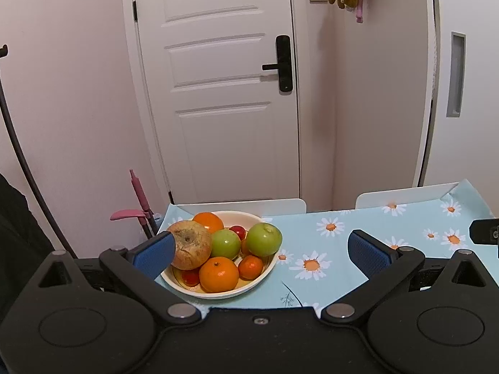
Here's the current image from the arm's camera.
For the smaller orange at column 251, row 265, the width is 3.4 cm.
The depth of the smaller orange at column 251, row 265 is 37.5 cm.
